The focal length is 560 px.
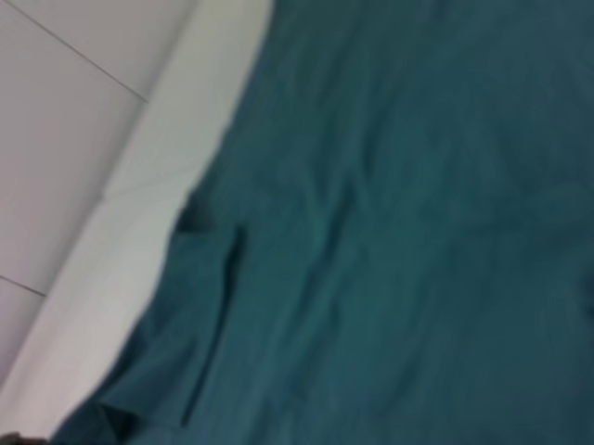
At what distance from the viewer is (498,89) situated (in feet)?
1.24

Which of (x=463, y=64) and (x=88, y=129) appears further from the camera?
(x=88, y=129)

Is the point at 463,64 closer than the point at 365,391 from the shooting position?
No

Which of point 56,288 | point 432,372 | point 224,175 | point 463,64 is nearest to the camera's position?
point 432,372

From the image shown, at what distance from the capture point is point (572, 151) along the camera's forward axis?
12.26 inches

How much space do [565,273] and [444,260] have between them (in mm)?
75

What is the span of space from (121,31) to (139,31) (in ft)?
0.12

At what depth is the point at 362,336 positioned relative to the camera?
0.36m

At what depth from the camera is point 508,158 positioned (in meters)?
0.34

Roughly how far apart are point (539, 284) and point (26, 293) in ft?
2.69

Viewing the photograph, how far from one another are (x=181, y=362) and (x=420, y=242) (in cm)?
24.4

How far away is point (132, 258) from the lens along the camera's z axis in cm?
70.4

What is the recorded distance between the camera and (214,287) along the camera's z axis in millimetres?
505

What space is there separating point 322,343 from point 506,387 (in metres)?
0.14

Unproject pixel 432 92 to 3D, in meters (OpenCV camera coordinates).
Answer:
(0.099, -0.101, 0.429)

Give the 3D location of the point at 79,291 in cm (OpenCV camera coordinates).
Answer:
(-30.7, 9.1, 77.9)

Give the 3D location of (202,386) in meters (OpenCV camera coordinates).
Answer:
(-0.081, 0.131, 0.458)

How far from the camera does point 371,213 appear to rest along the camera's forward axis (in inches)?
16.07

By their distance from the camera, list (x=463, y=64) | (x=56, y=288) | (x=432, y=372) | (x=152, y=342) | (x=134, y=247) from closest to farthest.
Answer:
(x=432, y=372)
(x=463, y=64)
(x=152, y=342)
(x=134, y=247)
(x=56, y=288)

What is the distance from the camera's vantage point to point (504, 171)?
1.112ft

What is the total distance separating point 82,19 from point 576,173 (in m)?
0.91

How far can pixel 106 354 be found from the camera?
62.0cm

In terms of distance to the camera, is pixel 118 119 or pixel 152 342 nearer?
pixel 152 342
